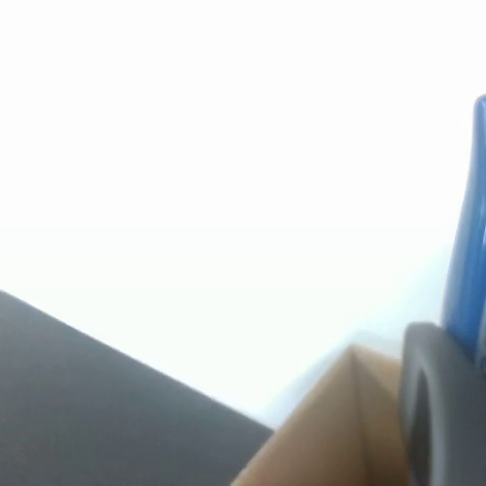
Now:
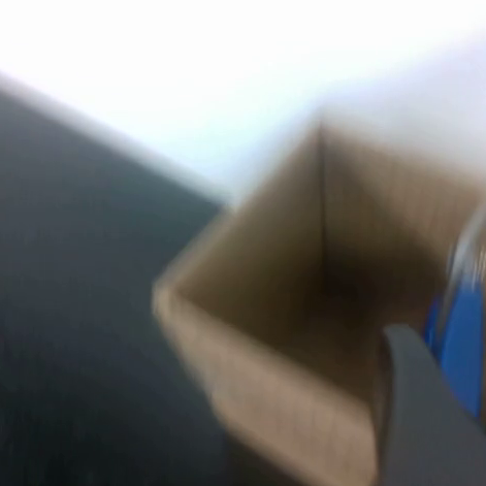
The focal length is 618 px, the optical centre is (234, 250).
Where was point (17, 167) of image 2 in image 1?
[87, 419]
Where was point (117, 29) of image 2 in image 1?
[180, 299]
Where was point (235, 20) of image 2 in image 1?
[277, 289]
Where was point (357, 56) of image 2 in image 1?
[377, 314]
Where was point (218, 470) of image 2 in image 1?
out of view
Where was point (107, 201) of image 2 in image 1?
[167, 448]
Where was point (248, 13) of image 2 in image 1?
[286, 284]
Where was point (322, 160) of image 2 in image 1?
[358, 401]
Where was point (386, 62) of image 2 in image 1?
[401, 318]
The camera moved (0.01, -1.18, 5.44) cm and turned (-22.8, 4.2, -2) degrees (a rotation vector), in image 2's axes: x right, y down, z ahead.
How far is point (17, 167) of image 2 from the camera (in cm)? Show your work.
Same point in image 1: (87, 419)
Lens distortion: small
With the camera's turn undone = (87, 419) rotated by (22.8, -4.2, 2) degrees = (41, 163)
Parallax in x = 41 - 17 = 24 px
Pixels from centre = 41 - 234 = -193 px
Depth = (focal length * move right - pixels from centre * move ahead) / parallax = (618 * 0.01 - (-193) * 5.44) / 24 = (6.18 - (-1049.92)) / 24 = 1056.1 / 24 = 44.0 cm
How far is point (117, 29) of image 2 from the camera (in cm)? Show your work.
Same point in image 1: (180, 299)
Lens distortion: small
With the camera's turn undone = (180, 299) rotated by (22.8, -4.2, 2) degrees = (132, 42)
Parallax in x = 132 - 117 = 15 px
Pixels from centre = 132 - 234 = -102 px
Depth = (focal length * move right - pixels from centre * move ahead) / parallax = (618 * 0.01 - (-102) * 5.44) / 15 = (6.18 - (-554.88)) / 15 = 561.06 / 15 = 37.4 cm
